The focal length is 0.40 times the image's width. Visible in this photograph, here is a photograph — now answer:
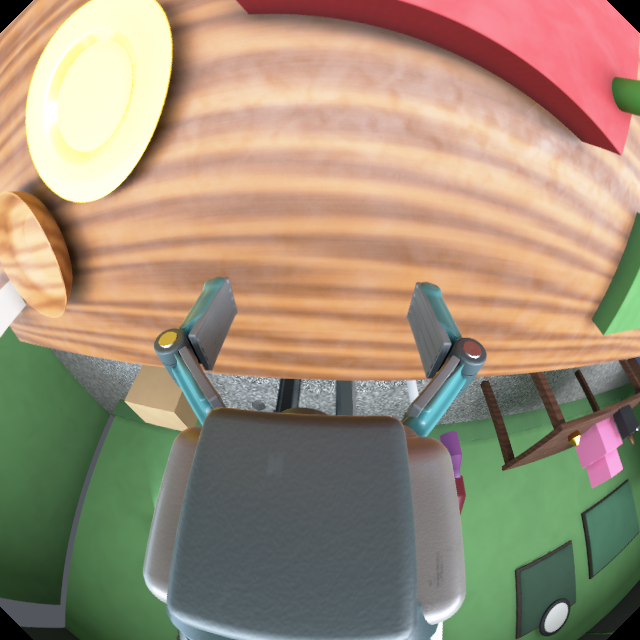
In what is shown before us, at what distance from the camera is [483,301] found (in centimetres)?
32.5

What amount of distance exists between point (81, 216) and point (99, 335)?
28.6cm

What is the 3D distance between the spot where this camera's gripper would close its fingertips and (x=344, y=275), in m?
0.183

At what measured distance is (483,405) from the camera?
2.079 meters

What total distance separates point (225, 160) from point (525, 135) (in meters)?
0.329

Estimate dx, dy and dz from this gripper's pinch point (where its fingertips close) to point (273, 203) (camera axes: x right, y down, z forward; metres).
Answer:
(-0.050, -0.111, 0.117)

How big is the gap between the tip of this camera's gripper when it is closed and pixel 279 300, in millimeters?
214

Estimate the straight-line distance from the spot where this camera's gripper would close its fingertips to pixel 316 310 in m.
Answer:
0.215

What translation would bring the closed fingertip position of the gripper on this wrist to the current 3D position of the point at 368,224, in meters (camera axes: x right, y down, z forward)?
(0.052, -0.091, 0.130)

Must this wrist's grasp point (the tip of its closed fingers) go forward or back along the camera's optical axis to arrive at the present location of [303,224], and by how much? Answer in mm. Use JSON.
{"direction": "forward", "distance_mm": 133}

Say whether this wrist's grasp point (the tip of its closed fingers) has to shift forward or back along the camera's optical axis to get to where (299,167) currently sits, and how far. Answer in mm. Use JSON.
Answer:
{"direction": "forward", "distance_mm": 91}

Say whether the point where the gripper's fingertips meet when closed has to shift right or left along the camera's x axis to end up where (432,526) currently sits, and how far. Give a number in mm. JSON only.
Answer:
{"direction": "right", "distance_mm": 22}

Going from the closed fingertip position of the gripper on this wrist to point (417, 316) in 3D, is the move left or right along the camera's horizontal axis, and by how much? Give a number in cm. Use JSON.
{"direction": "right", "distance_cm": 4.8}

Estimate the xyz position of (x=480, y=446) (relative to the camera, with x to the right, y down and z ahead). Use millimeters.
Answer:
(1673, 1318, 2112)

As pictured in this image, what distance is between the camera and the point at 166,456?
205.3 cm

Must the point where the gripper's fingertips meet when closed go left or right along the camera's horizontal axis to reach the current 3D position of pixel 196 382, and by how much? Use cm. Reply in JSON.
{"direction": "left", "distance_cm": 4.3}

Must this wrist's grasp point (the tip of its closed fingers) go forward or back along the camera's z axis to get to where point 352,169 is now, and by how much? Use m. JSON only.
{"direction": "forward", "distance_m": 0.090}

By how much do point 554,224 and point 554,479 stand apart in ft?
10.730

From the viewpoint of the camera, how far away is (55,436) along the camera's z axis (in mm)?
1769

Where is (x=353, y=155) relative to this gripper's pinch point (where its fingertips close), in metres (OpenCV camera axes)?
(0.032, -0.147, 0.080)
